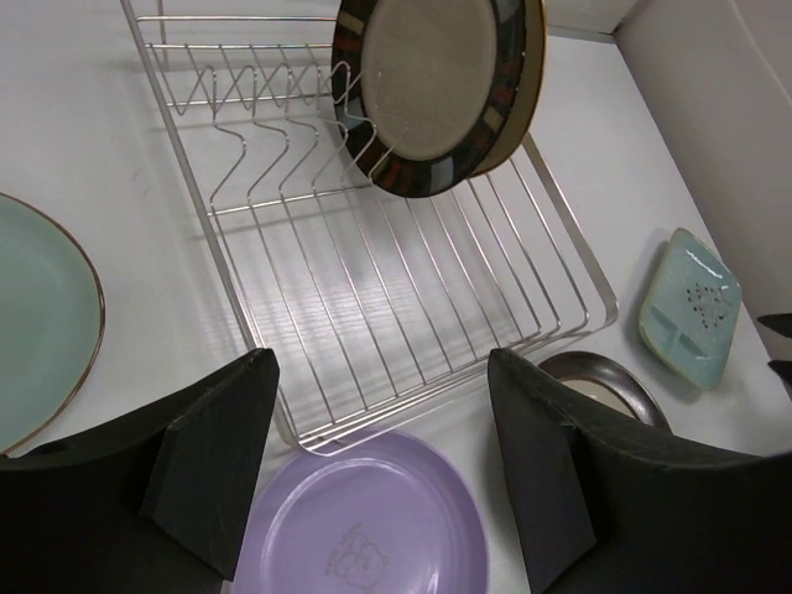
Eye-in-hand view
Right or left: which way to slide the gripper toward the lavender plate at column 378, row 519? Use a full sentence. With the gripper as reference, the lavender plate at column 378, row 519 sits to the left.
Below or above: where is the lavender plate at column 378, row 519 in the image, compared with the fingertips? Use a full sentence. In the image, the lavender plate at column 378, row 519 is below the fingertips.
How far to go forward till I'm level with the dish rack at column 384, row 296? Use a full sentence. The approach-axis offset between the TCP and the dish rack is 21.0 cm.
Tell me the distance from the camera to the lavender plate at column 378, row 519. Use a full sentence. The lavender plate at column 378, row 519 sits 38.1 cm from the camera.
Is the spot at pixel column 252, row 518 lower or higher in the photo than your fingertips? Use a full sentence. In the photo, the spot at pixel column 252, row 518 appears lower than the fingertips.
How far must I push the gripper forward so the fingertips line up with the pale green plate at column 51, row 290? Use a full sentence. For the fingertips to be even with the pale green plate at column 51, row 290, the arm must advance 14.0 cm.
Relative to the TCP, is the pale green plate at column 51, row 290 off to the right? nope
